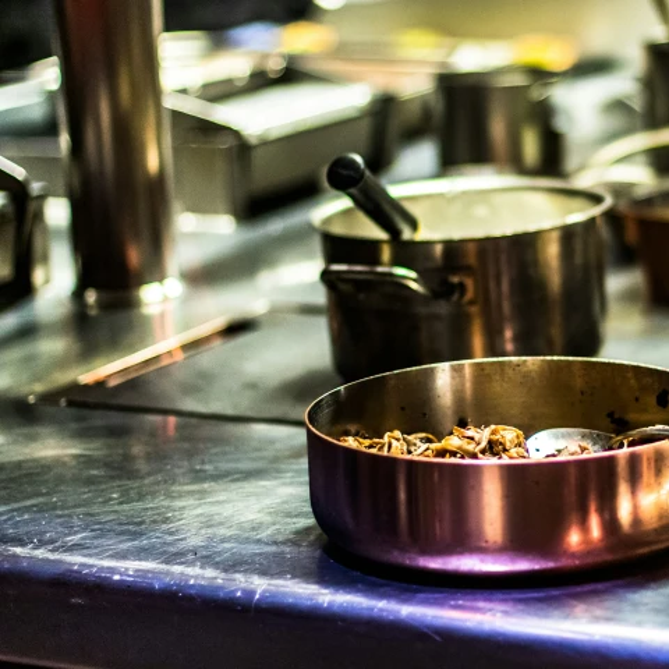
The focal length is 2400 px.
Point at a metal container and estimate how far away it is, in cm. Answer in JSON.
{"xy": [466, 273], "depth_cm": 142.3}
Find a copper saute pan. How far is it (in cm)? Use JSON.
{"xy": [540, 488], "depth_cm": 111.1}
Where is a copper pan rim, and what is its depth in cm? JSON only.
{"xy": [501, 464], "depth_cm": 110.5}
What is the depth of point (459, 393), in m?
1.276
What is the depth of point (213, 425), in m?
1.421
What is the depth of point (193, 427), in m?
1.417
